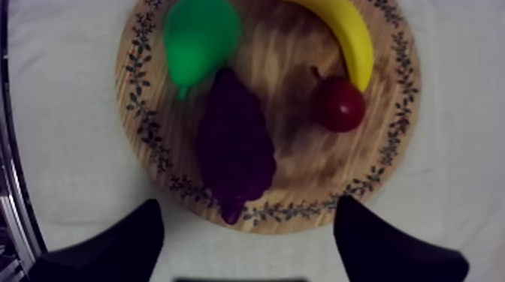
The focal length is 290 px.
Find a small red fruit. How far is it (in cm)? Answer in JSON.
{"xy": [339, 109], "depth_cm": 23.5}
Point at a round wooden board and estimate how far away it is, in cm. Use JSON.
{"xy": [332, 164], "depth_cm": 27.8}
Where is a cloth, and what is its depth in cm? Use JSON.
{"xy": [440, 198], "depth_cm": 31.4}
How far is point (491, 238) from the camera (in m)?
0.351
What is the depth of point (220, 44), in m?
0.206
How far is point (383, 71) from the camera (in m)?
0.266
